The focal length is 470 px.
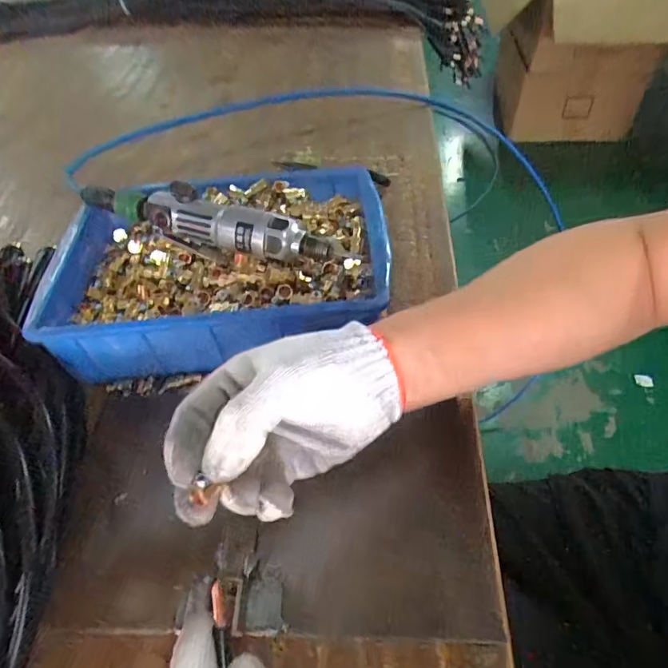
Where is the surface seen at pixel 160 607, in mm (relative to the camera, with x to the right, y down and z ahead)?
(-108, 170, 295)

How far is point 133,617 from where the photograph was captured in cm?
29.4

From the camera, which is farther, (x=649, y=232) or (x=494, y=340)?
(x=649, y=232)

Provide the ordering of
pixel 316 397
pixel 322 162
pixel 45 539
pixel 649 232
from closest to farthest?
pixel 316 397
pixel 45 539
pixel 649 232
pixel 322 162

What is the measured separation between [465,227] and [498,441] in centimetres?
86.3

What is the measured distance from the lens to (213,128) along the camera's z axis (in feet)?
2.354

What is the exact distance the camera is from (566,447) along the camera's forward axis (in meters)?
1.167

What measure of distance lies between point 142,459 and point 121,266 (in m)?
0.202

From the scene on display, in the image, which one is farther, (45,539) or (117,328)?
(117,328)

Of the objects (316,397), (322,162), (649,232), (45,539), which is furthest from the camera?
(322,162)

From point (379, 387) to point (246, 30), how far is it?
3.840ft

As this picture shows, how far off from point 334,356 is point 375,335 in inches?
1.41

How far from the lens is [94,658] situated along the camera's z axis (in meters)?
0.293

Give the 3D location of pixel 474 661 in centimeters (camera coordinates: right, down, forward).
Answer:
(8.2, 19.0, 27.6)

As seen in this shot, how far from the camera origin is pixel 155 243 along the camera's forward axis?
0.467 metres

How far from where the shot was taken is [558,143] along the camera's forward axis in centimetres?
215.2

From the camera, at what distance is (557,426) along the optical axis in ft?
3.904

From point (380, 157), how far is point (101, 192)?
36.6 cm

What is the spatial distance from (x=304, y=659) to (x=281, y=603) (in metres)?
0.033

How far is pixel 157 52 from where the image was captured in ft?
3.932

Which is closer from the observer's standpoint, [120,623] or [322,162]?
[120,623]

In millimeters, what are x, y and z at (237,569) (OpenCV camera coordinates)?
(-62, 152, 306)

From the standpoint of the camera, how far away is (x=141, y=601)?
299 mm
